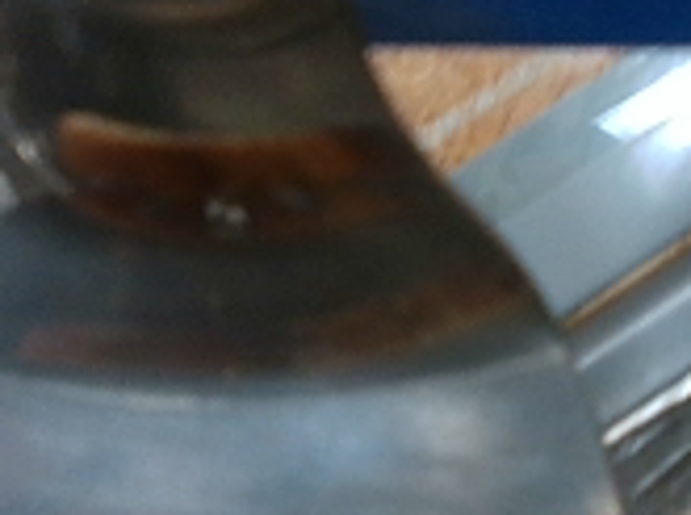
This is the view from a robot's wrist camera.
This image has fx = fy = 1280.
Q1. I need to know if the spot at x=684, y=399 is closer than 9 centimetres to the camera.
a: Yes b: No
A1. b: No

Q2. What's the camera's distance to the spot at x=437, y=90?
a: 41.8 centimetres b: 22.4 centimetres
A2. b: 22.4 centimetres

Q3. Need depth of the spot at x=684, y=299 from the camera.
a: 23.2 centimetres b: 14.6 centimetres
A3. b: 14.6 centimetres

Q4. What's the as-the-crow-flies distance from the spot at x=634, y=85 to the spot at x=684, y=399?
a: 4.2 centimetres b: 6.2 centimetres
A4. a: 4.2 centimetres

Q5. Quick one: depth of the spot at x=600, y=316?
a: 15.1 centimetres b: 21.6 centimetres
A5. a: 15.1 centimetres

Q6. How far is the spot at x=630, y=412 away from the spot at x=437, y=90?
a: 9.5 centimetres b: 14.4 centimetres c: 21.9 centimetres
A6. a: 9.5 centimetres

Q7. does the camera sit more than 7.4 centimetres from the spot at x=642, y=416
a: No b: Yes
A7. b: Yes

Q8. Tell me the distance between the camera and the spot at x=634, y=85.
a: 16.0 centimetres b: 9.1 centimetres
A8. a: 16.0 centimetres

